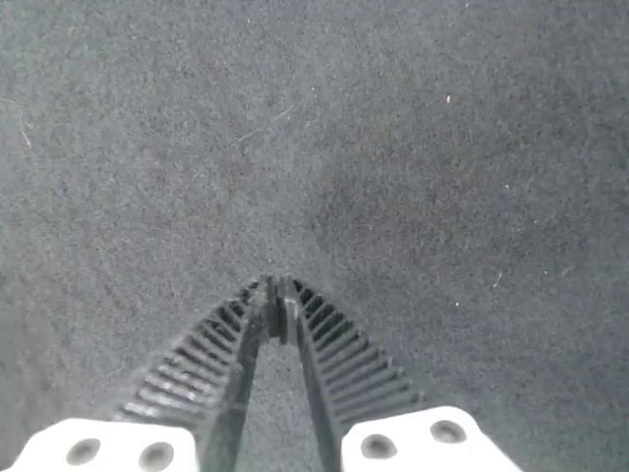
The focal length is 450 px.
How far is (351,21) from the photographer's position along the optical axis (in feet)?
0.447

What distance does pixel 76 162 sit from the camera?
157mm

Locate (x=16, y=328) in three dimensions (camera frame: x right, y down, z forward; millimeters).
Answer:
(-110, 37, 168)

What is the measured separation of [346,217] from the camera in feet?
0.465

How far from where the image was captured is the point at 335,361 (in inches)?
3.83

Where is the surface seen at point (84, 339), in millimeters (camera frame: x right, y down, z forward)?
(-82, 40, 164)

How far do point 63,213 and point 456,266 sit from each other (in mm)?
136

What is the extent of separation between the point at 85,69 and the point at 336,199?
0.096 m

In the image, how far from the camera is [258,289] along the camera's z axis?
0.404ft

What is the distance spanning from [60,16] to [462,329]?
0.169m

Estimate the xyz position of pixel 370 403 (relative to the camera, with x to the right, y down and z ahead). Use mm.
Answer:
(12, 34, 86)

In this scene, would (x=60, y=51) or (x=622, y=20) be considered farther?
(x=60, y=51)

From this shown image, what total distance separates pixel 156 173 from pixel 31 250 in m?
0.057

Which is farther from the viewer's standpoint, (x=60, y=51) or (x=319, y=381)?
(x=60, y=51)

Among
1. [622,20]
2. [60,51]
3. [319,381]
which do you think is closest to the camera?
[319,381]

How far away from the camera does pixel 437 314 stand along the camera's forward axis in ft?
0.458

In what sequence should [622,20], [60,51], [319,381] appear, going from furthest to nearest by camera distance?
1. [60,51]
2. [622,20]
3. [319,381]

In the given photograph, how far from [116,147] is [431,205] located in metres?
0.107

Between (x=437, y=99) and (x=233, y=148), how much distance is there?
0.066 metres

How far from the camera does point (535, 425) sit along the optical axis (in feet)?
0.453

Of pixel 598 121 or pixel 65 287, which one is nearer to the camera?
pixel 598 121

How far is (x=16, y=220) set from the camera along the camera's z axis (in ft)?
0.536

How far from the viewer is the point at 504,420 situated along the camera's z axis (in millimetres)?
140
